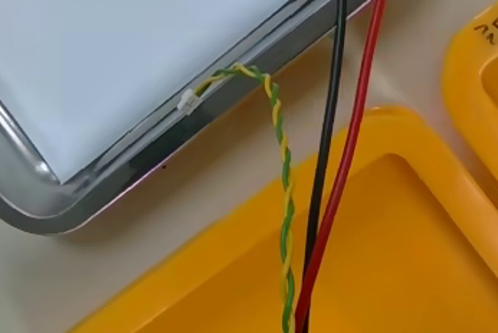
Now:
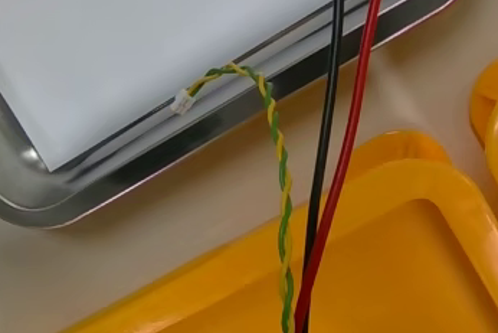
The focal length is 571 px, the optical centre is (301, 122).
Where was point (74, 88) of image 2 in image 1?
[76, 103]
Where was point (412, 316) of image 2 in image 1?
[417, 290]
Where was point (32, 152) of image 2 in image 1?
[44, 166]
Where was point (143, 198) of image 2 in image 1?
[149, 200]
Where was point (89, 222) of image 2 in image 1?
[103, 229]
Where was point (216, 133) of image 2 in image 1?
[203, 124]
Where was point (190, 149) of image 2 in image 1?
[182, 142]
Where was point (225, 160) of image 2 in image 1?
[220, 155]
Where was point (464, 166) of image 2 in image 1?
[446, 135]
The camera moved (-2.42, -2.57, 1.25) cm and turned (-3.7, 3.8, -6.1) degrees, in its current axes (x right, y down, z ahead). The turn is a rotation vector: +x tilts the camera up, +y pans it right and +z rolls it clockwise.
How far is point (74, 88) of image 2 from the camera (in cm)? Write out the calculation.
In image 1: (76, 103)
Lens distortion: small
Without the rotation = (76, 103) rotated by (3.7, -3.8, 6.1) degrees = (35, 38)
Shift in y = 38 - 88 = -50 px
Pixels from centre = 38 - 122 = -84 px
Depth = (focal length * move down - pixels from centre * move ahead) / shift = (571 * (-2.57) - (-84) * 1.25) / (-50) = (-1467.47 - (-105)) / (-50) = -1362.47 / (-50) = 27.2 cm
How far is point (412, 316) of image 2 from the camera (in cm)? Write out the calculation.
In image 1: (417, 290)
Lens distortion: small
Without the rotation = (417, 290) rotated by (3.7, -3.8, 6.1) degrees = (360, 258)
Shift in y = 258 - 316 = -58 px
Pixels from centre = 258 - 122 = 136 px
Depth = (focal length * move down - pixels from centre * move ahead) / shift = (571 * (-2.57) - 136 * 1.25) / (-58) = (-1467.47 - 170) / (-58) = -1637.47 / (-58) = 28.2 cm
